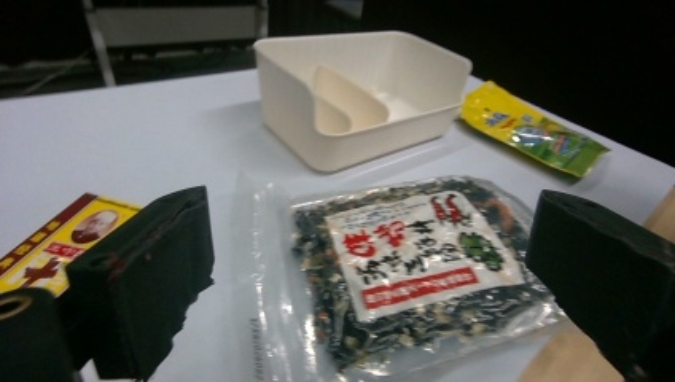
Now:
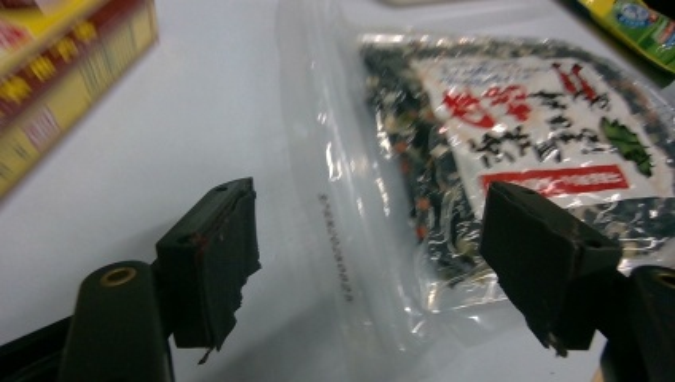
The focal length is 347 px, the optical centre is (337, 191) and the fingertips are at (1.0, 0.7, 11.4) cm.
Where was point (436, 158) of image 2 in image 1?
[333, 283]
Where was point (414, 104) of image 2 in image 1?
[322, 247]
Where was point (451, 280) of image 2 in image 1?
[339, 366]
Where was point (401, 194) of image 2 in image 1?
[311, 311]
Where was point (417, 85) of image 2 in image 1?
[326, 233]
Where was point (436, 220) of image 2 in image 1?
[332, 325]
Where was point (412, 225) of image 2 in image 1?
[316, 331]
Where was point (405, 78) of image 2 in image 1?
[319, 230]
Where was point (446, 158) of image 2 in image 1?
[340, 282]
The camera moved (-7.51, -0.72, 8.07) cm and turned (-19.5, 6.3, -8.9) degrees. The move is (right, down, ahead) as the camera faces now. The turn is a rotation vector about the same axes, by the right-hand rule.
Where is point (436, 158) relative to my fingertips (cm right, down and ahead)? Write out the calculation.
Same point in image 1: (333, 283)
Lens distortion: small
Without the rotation = (333, 283) rotated by (19.5, -6.3, 8.9) degrees = (290, 159)
Parallax in x = 290 - 436 = -146 px
Pixels from centre = 290 - 337 = -47 px
Depth = (focal length * move right - pixels from centre * move ahead) / parallax = (347 * (-7.51) - (-47) * 8.07) / (-146) = (-2605.97 - (-379.29)) / (-146) = -2226.68 / (-146) = 15.3 cm
Right of the camera = (x - centre x) * depth / focal length = (436 - 337) * 15.3 / 347 = 4.4 cm
Down from the camera = (y - centre y) * depth / focal length = (158 - 191) * 15.3 / 347 = -1.5 cm
From the fingertips = (right, down, depth) - fingertips = (4.4, -1.5, 15.3) - (1.0, 0.7, 11.4) = (3.4, -2.2, 3.9) cm
Between the fingers? no
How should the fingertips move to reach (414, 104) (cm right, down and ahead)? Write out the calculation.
Same point in image 1: (322, 247)
Lens distortion: small
Without the rotation = (322, 247) rotated by (19.5, -6.3, 8.9) degrees = (284, 122)
Parallax in x = 284 - 414 = -130 px
Pixels from centre = 284 - 337 = -53 px
Depth = (focal length * move right - pixels from centre * move ahead) / parallax = (347 * (-7.51) - (-53) * 8.07) / (-130) = (-2605.97 - (-427.71)) / (-130) = -2178.26 / (-130) = 16.8 cm
Right of the camera = (x - centre x) * depth / focal length = (414 - 337) * 16.8 / 347 = 3.7 cm
Down from the camera = (y - centre y) * depth / focal length = (104 - 191) * 16.8 / 347 = -4.2 cm
From the fingertips = (right, down, depth) - fingertips = (3.7, -4.2, 16.8) - (1.0, 0.7, 11.4) = (2.7, -4.9, 5.4) cm
Between the fingers? no
